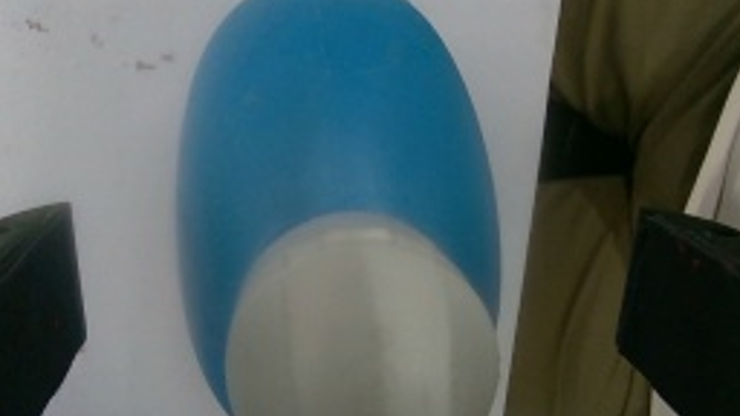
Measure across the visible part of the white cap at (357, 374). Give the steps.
Actual size ≈ 3.3 cm
Edge pixels: (226, 374), (498, 374)
Apparent size = 498 − 226 = 272 px
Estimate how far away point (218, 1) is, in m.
0.247
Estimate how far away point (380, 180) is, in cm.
8.7
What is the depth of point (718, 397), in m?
0.078
